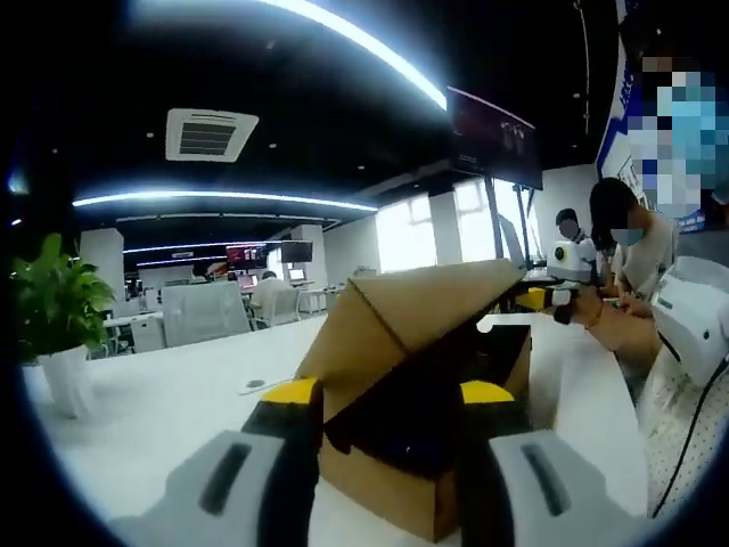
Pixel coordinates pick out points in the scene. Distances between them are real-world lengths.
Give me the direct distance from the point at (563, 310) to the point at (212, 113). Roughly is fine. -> 2.56 m.
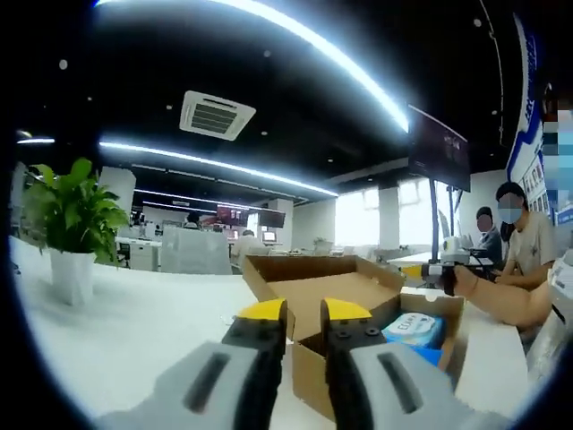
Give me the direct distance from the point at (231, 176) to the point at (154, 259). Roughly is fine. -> 2.98 m.
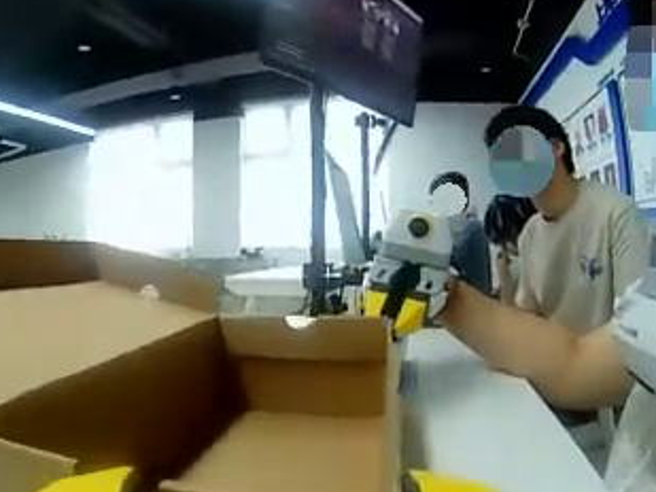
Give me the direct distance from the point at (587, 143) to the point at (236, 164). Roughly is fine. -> 3.60 m.
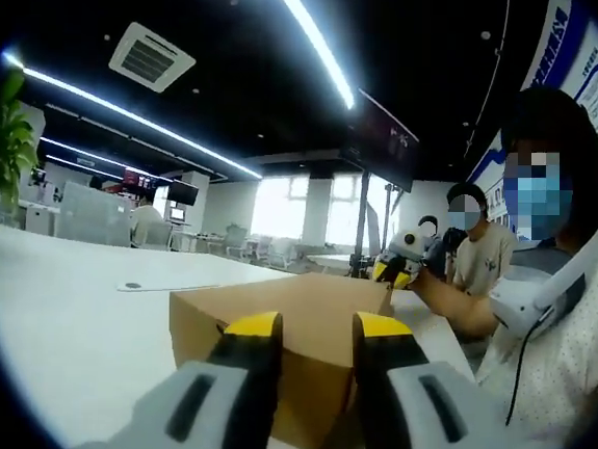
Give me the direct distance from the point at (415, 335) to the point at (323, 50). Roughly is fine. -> 2.12 m.
